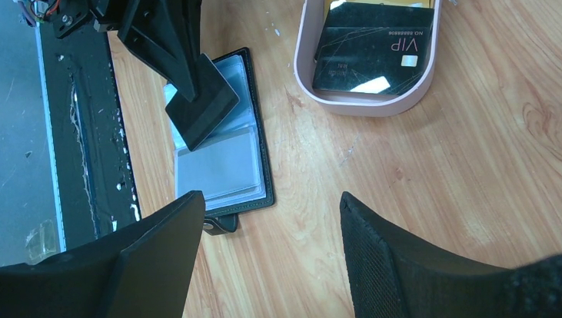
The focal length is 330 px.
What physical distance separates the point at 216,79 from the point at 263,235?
0.146m

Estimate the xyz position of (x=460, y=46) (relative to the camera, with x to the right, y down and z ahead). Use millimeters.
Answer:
(138, -87, 251)

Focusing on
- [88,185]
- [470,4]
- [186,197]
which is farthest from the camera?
[88,185]

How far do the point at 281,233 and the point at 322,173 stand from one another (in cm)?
6.4

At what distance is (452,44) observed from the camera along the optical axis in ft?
0.832

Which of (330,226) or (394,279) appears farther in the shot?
(330,226)

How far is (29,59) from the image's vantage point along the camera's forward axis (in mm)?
488

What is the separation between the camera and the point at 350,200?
0.425ft

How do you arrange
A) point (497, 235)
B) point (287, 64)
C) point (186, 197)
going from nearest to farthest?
point (186, 197) → point (497, 235) → point (287, 64)

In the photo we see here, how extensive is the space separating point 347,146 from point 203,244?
0.545ft

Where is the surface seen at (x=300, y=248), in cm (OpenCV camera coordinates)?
(1.6, 7.6, 28.0)

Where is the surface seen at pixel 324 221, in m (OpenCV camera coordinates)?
(0.036, 0.052, 0.275)

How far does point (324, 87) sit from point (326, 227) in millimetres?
117

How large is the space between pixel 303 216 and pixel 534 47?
21.2 centimetres

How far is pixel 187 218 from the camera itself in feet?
0.413

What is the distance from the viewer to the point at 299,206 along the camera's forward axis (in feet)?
0.937

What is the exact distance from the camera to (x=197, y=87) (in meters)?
0.303

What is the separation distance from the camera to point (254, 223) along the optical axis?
300 millimetres

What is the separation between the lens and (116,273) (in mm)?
74

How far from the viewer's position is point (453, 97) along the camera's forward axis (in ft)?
0.813

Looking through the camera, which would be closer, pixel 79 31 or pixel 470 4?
pixel 470 4

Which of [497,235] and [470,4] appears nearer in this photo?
[497,235]

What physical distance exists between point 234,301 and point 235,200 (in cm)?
9.0
